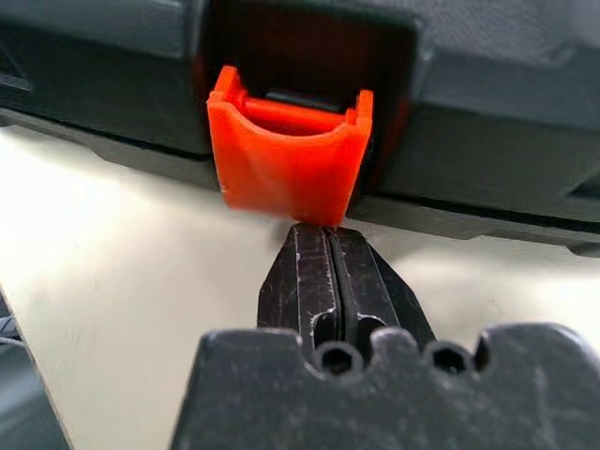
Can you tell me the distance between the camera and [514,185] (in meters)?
0.068

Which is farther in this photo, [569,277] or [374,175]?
[569,277]

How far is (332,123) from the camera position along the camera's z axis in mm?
67

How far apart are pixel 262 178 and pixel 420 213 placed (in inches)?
1.44

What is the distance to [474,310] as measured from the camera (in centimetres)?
10.2

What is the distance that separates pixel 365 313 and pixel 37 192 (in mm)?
108

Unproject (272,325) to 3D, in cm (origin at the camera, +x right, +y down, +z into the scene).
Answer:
(-0.4, 1.7, 6.2)

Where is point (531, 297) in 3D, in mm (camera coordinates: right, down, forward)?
(67, 21, 105)

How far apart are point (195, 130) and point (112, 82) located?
0.055 feet

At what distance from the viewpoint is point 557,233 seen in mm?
87

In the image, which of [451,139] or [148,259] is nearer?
[451,139]

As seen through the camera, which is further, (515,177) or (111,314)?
(111,314)

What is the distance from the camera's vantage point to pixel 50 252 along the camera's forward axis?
4.27 inches

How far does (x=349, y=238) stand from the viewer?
8.1 cm

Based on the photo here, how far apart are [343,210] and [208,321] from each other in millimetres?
51

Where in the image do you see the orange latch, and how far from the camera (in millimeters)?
[288,153], 63 millimeters

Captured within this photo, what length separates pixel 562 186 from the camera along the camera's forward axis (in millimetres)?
66

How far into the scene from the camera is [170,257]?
10.8 centimetres
